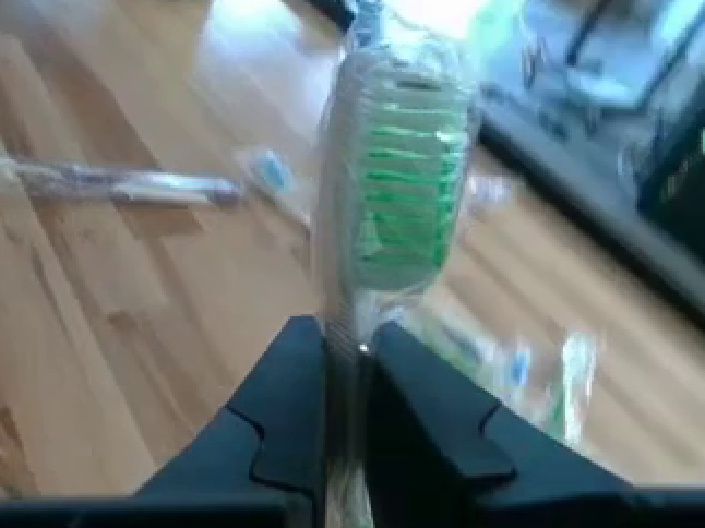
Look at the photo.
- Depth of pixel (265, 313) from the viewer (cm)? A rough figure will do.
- Around 36 cm.
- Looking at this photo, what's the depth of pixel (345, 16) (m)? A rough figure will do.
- Around 0.76 m.
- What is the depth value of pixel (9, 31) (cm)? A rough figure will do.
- Around 48 cm.
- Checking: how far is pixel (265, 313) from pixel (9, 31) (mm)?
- Around 306 mm.
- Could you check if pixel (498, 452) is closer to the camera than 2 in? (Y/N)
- N.
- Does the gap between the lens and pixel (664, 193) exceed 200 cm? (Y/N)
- Y.
